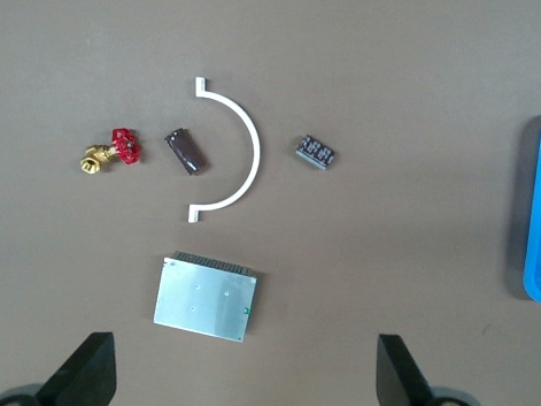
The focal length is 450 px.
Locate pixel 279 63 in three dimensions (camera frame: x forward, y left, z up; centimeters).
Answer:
(60.1, -1.2, 18.9)

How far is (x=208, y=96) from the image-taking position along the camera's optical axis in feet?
1.965

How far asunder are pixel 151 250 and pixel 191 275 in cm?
7.9

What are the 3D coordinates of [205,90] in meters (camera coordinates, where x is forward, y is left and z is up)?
(0.609, 0.090, 0.155)

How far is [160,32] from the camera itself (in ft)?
1.962

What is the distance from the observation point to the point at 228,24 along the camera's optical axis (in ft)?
1.948

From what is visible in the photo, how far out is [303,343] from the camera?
26.31 inches

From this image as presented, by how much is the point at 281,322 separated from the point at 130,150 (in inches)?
12.92

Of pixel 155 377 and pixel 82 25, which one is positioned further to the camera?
pixel 155 377

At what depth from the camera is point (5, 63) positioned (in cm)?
61.2

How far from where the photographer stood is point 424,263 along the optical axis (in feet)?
2.107

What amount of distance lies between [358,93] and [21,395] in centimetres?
56.0

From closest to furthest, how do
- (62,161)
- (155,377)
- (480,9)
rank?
1. (480,9)
2. (62,161)
3. (155,377)

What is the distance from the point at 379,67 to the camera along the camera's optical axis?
597 millimetres

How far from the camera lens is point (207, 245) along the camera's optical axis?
2.125 feet

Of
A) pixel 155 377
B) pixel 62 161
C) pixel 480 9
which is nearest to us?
pixel 480 9

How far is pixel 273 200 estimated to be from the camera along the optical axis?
2.078 ft

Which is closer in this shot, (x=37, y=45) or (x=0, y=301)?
(x=37, y=45)

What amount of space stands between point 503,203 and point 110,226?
562 mm

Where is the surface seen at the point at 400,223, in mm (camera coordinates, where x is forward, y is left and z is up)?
(633, -185, -29)

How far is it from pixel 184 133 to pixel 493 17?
1.458ft

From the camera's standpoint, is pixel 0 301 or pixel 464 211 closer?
pixel 464 211

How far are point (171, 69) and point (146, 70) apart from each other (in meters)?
0.035
